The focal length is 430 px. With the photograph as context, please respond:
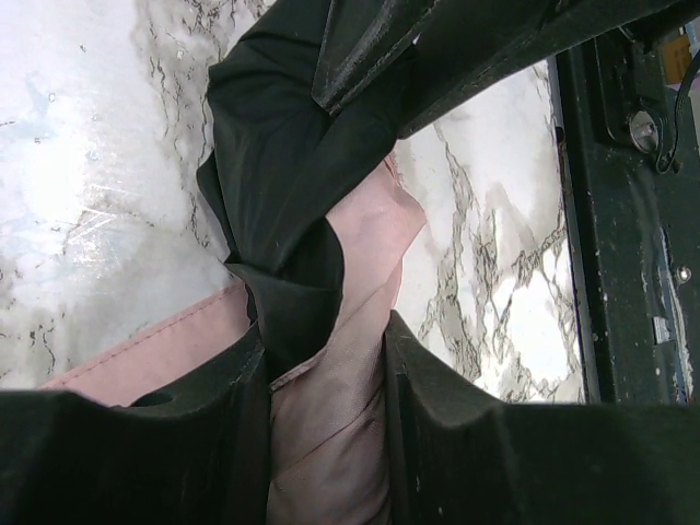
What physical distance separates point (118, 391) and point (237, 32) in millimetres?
141

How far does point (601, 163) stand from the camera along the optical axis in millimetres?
262

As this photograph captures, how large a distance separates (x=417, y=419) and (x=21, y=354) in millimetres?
123

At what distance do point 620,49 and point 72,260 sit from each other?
0.330 metres

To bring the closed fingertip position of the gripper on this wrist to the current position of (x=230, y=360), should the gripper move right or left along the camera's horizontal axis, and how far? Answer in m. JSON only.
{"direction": "left", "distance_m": 0.022}

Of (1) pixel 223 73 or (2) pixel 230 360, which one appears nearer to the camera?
(2) pixel 230 360

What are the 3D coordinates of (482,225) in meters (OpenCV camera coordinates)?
(0.065, -0.021, 0.213)

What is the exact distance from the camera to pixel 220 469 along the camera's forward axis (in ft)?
0.233

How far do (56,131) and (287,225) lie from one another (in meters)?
0.089

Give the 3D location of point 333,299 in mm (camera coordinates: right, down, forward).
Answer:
(-5, 8, 104)

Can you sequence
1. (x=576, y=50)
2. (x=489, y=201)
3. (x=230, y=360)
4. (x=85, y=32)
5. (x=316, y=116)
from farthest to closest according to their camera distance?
1. (x=576, y=50)
2. (x=489, y=201)
3. (x=85, y=32)
4. (x=316, y=116)
5. (x=230, y=360)

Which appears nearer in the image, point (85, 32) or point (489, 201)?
point (85, 32)

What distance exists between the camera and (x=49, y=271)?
5.16 inches

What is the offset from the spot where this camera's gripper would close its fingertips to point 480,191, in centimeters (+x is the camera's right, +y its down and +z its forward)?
(7.1, -5.7, 6.6)

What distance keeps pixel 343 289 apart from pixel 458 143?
0.446ft

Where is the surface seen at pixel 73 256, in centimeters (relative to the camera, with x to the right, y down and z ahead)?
(-8.8, -0.4, 13.4)

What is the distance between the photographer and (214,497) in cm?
6.9

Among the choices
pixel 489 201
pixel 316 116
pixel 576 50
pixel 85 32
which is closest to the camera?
pixel 316 116

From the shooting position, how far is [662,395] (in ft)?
0.838

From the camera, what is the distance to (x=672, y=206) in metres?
0.286

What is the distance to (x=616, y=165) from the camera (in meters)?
0.268

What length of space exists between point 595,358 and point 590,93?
6.39 inches

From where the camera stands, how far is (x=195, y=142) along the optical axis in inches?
6.17

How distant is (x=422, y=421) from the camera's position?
60 millimetres

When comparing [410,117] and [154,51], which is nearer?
[410,117]

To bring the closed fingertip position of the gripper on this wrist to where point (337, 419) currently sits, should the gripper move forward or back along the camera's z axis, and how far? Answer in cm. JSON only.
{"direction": "back", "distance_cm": 4.1}

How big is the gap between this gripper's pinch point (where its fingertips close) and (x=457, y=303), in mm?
74
